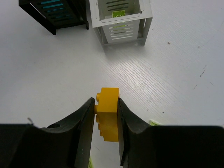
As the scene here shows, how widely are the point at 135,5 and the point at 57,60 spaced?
0.247m

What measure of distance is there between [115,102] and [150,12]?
187mm

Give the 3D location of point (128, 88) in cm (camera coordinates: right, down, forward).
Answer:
(4.3, 0.6, 35.3)

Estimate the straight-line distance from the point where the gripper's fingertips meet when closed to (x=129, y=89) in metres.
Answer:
0.209

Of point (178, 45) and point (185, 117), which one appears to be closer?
point (185, 117)

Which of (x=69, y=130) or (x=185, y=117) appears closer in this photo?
(x=69, y=130)

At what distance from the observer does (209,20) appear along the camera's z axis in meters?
0.345

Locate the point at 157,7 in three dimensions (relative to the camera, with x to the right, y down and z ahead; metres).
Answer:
(0.123, -0.213, 0.366)

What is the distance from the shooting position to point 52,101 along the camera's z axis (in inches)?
14.77

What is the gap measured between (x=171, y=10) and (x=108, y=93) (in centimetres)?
34.3

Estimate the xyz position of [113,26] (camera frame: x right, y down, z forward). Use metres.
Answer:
(0.003, -0.115, 0.263)

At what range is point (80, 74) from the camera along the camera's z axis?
374 mm

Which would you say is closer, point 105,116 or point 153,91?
point 105,116

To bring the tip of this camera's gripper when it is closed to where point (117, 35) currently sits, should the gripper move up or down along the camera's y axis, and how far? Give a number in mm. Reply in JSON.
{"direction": "up", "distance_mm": 130}

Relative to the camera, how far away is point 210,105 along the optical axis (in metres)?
0.323

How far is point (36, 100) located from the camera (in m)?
0.382

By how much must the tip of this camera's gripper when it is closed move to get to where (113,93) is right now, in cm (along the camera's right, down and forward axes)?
(0.8, -0.9, -0.8)

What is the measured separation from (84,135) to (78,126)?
0.52 inches

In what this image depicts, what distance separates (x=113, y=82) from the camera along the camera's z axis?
35.9 cm

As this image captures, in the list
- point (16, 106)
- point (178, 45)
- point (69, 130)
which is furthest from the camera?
point (16, 106)

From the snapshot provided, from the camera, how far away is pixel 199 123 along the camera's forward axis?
1.056 feet

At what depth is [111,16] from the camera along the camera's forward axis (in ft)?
1.161

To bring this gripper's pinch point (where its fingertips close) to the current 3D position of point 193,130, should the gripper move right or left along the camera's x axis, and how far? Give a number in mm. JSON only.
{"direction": "right", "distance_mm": 26}

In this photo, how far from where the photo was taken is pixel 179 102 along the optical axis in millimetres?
333

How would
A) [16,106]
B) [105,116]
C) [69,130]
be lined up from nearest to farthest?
[69,130]
[105,116]
[16,106]

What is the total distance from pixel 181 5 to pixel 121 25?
0.211 meters

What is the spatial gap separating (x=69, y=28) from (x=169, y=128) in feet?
1.393
